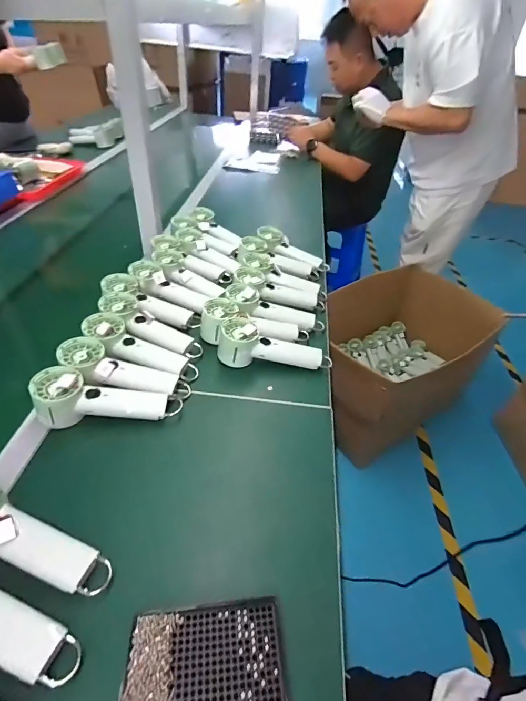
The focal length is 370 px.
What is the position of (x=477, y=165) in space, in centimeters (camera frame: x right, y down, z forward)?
(73.5, -63.5, 125.6)

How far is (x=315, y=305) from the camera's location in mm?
768

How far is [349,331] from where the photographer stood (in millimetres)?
1855

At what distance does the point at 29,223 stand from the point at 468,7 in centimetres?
128.3

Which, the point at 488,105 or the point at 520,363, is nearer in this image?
the point at 488,105

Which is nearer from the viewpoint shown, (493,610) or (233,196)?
(493,610)

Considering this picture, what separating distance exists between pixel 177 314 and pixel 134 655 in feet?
1.649

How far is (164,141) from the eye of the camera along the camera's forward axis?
191.8 cm

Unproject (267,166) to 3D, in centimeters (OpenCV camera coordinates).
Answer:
(1.9, -74.9, 151.0)

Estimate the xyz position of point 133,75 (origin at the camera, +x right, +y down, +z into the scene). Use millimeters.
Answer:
(-231, -491, 669)

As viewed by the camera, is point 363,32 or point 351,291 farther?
point 351,291

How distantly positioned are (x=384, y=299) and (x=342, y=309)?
211 mm

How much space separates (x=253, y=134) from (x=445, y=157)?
89.7 cm

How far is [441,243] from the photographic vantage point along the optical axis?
56.37 inches

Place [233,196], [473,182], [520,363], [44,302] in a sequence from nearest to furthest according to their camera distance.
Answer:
[44,302] → [473,182] → [520,363] → [233,196]

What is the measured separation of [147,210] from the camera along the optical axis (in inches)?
32.20

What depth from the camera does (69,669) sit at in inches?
13.05

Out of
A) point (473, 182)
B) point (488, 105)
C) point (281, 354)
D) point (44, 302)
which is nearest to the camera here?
point (281, 354)

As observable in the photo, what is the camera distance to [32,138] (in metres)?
1.577

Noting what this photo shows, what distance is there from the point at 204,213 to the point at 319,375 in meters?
0.569

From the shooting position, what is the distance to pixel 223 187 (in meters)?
1.934

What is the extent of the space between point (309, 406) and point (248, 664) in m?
0.327

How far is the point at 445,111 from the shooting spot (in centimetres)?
108.5
